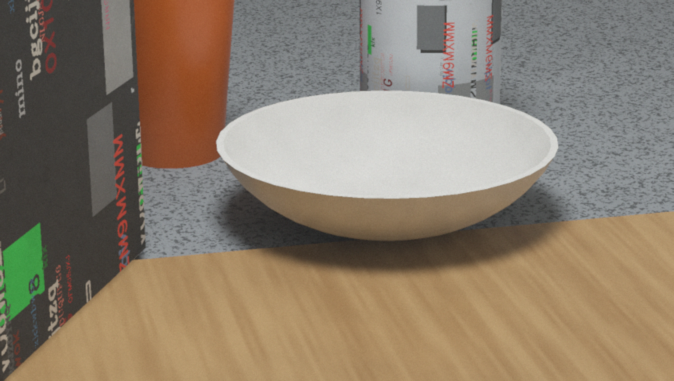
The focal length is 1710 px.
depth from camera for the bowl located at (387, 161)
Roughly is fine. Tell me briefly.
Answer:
Its depth is about 78 cm.
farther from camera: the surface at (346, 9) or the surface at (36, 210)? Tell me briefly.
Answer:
The surface at (346, 9) is more distant.
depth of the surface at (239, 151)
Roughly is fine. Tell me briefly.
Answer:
Around 74 cm.
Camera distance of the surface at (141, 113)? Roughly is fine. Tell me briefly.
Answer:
The surface at (141, 113) sits about 80 cm away.
